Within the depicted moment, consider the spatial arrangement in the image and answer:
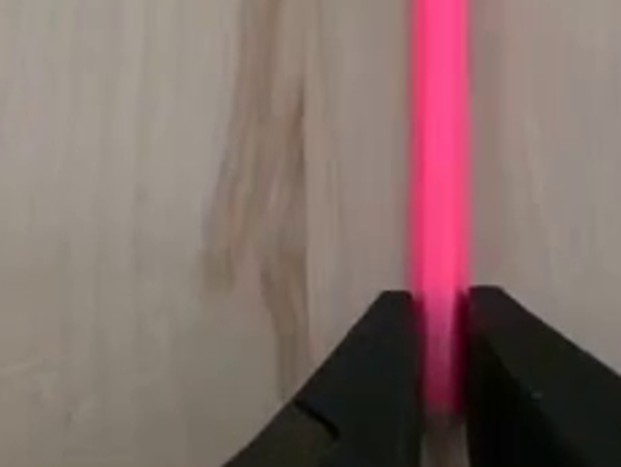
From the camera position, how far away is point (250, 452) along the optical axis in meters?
0.067

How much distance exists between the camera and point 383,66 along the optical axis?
0.109m

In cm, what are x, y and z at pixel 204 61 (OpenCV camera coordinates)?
(-1.3, -2.2, 11.0)

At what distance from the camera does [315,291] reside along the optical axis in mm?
103

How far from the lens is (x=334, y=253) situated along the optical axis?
0.341 ft

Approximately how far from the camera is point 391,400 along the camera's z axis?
7.6 centimetres

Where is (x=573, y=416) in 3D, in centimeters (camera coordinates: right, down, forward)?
(2.2, 1.5, 7.1)

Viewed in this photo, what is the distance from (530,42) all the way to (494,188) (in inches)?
0.79

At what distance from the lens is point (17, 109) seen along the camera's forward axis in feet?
0.360

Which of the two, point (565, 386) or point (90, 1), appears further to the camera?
point (90, 1)

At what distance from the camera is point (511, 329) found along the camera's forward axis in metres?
0.092

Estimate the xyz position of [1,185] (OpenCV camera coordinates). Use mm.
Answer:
(-37, -6, 108)

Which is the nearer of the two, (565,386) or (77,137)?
(565,386)

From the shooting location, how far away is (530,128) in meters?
0.107

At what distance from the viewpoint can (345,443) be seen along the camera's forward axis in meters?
0.068

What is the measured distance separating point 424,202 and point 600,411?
0.039 meters

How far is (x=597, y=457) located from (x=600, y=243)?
44mm

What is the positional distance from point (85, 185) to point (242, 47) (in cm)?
2.6

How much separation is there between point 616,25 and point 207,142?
2.14 inches

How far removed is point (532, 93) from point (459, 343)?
0.106 ft
